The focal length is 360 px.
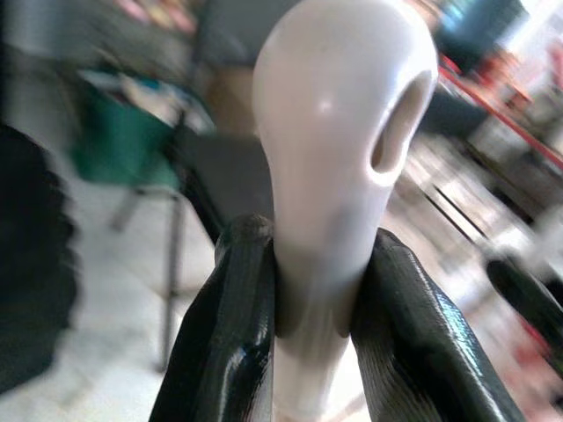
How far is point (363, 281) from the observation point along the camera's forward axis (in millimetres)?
77

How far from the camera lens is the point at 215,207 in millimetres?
661

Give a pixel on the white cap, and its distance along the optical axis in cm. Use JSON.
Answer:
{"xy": [339, 132], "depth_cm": 5.8}

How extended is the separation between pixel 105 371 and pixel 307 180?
2.844 ft

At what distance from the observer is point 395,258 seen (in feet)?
0.23

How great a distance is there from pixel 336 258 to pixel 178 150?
0.68m

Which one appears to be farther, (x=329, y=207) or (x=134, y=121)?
(x=134, y=121)

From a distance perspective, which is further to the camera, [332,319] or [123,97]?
[123,97]

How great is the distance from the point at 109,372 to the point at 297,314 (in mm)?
840

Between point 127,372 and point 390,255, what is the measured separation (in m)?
0.86

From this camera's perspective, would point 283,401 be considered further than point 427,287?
Yes

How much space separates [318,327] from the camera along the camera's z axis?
3.22 inches

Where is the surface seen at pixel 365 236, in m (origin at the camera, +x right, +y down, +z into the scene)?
(0.015, 0.005, 0.068)

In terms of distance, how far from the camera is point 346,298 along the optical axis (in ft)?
0.25

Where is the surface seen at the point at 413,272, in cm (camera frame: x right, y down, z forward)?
(2.4, 1.2, 6.7)

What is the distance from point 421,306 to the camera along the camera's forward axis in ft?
0.20

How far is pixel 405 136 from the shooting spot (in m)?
0.06

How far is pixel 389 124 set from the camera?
2.40 inches
